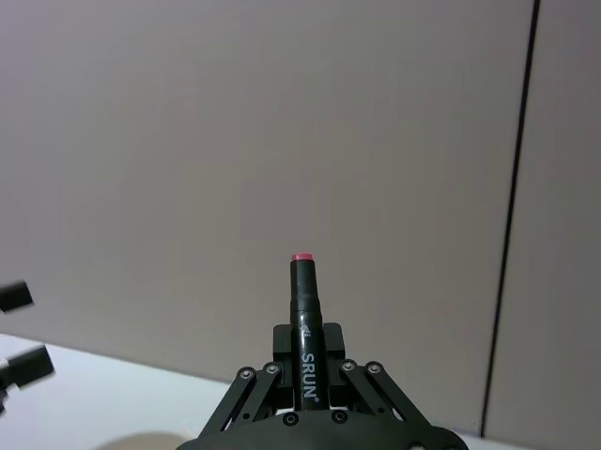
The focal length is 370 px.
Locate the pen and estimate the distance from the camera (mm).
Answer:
[306, 323], 144 mm

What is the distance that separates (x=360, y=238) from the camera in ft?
1.124

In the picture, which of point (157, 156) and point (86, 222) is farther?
point (86, 222)

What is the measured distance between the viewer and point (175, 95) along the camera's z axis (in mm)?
367

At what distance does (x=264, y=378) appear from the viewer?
0.415ft

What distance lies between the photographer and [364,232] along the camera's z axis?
0.339 meters

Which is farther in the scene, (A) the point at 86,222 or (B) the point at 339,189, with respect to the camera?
(A) the point at 86,222

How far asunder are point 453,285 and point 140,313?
0.371 metres

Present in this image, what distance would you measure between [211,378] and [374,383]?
1.245 feet

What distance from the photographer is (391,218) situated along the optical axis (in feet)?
1.075

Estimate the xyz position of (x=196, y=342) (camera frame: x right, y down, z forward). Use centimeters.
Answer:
(-12.4, 14.3, 44.9)

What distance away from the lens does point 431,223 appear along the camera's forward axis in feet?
1.039

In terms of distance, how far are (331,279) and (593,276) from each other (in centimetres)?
21.3

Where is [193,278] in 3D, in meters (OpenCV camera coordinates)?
(-0.119, 0.061, 0.423)

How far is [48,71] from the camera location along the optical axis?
412mm

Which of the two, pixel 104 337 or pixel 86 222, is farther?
pixel 104 337

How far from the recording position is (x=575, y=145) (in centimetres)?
26.6

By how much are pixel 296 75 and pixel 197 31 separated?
107 millimetres
